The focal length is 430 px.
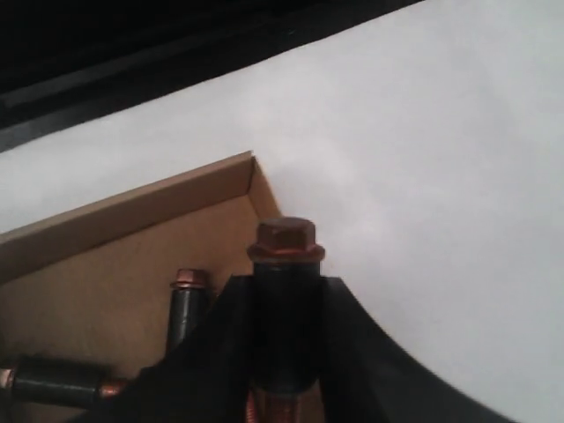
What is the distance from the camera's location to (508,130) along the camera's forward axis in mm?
316

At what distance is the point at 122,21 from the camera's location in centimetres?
25.6

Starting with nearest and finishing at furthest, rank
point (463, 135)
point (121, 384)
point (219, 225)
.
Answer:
point (121, 384), point (219, 225), point (463, 135)

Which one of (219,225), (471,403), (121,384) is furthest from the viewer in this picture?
(219,225)

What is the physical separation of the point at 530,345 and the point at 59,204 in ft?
0.925

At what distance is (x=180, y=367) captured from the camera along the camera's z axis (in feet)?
0.241

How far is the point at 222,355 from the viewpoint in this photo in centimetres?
7.8

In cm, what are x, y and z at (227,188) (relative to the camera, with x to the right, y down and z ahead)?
(-3.0, -0.2, 23.5)

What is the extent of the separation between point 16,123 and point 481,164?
294 mm

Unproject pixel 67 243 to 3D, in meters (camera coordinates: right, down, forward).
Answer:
(-0.104, 0.025, 0.211)

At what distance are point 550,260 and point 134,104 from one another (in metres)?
0.281

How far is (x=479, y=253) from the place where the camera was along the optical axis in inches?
10.85

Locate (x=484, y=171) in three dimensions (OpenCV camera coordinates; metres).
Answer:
(0.138, -0.014, 0.300)

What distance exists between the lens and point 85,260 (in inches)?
9.18

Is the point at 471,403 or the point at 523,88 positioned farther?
the point at 523,88

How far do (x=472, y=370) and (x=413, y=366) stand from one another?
0.669 ft

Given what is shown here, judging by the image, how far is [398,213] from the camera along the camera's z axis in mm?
277

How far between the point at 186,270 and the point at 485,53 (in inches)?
11.03

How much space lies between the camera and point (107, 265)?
0.769 ft

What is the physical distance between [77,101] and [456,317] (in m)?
0.257

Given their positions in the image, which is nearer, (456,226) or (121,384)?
(121,384)

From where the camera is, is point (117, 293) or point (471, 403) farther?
point (117, 293)

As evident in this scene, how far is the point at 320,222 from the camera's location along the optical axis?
265 millimetres
